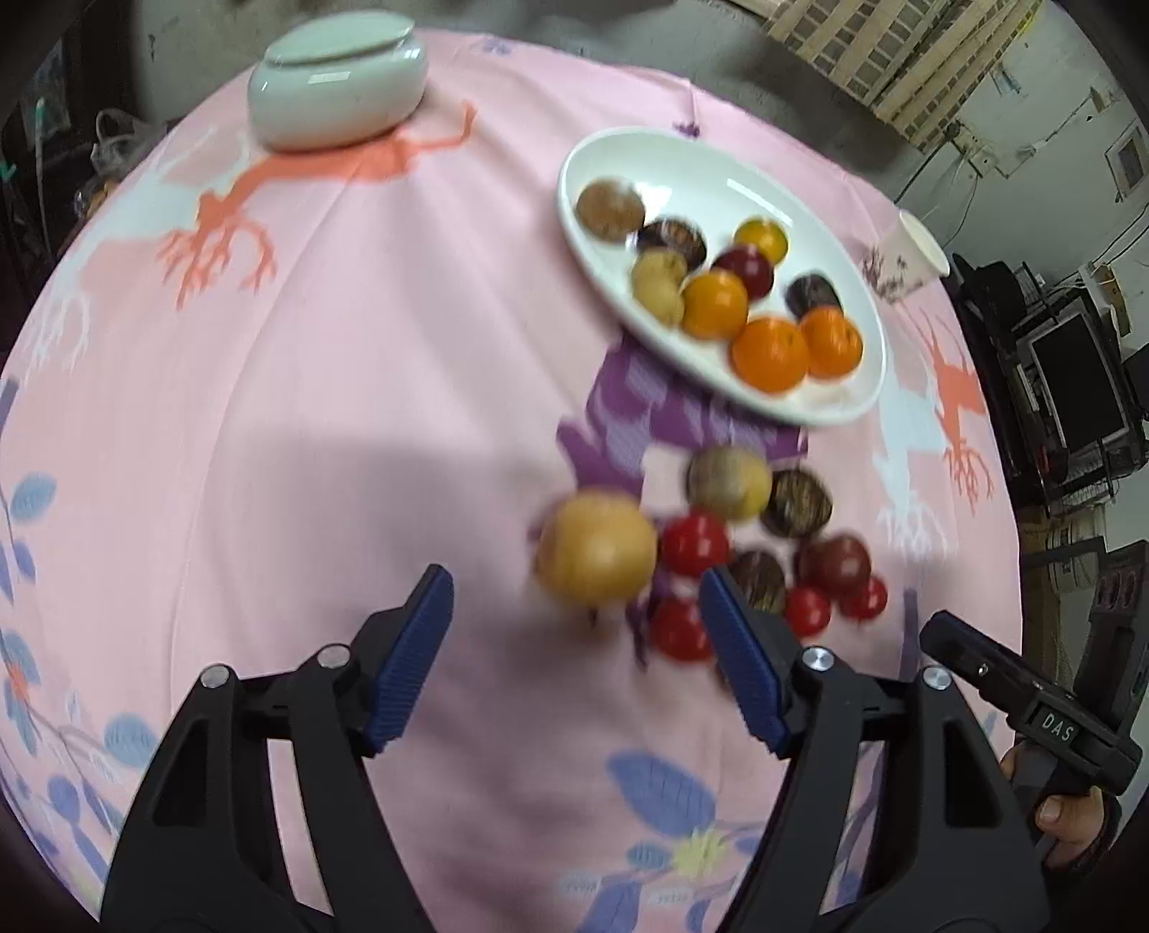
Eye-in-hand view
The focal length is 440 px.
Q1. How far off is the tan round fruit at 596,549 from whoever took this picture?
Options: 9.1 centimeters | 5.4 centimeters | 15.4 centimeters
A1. 15.4 centimeters

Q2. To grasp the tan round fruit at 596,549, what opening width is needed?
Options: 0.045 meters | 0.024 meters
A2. 0.045 meters

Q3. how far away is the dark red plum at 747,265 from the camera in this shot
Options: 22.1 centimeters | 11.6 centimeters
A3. 22.1 centimeters

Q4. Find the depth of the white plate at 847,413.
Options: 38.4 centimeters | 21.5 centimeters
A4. 21.5 centimeters

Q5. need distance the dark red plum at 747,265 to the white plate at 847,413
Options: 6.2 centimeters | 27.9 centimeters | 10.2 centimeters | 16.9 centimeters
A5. 10.2 centimeters

